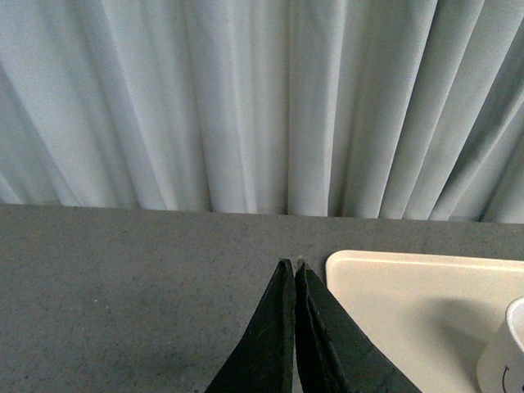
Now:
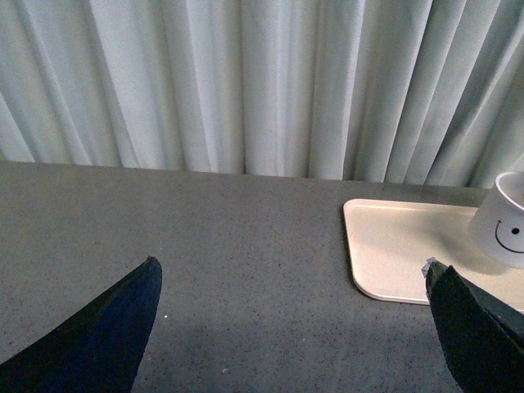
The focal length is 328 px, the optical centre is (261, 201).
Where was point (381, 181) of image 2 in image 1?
[375, 217]
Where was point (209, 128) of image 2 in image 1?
[158, 158]
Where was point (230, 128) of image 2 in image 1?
[187, 156]
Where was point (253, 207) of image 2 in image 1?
[212, 263]
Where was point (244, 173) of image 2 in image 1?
[209, 211]
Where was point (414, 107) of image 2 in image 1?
[416, 130]
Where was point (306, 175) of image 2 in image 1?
[284, 211]
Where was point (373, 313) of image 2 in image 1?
out of view
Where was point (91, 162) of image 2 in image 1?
[23, 201]
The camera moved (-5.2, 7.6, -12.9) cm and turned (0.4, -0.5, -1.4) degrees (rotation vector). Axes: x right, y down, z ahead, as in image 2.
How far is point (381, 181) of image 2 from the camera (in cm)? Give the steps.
In image 1: (375, 217)
Lens distortion: small
Corrected for the turn = (375, 217) rotated by (-0.4, 0.5, 1.4) degrees = (378, 222)
Shift in y = 222 - 181 = 41 px
Pixels from centre = 222 - 201 = 21 px
Depth = (focal length * move down - pixels from centre * move ahead) / shift = (328 * 7.6 - 21 * (-12.9)) / 41 = (2492.8 - (-270.9)) / 41 = 2763.7 / 41 = 67.4 cm
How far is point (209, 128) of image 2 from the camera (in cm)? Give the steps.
In image 1: (158, 158)
Lens distortion: small
Corrected for the turn = (158, 158) rotated by (-0.4, 0.5, 1.4) degrees = (162, 158)
Shift in x = 162 - 209 = -47 px
Pixels from centre = 162 - 261 = -99 px
Depth = (focal length * move right - pixels from centre * move ahead) / shift = (328 * (-5.2) - (-99) * (-12.9)) / (-47) = (-1705.6 - 1277.1) / (-47) = -2982.7 / (-47) = 63.5 cm
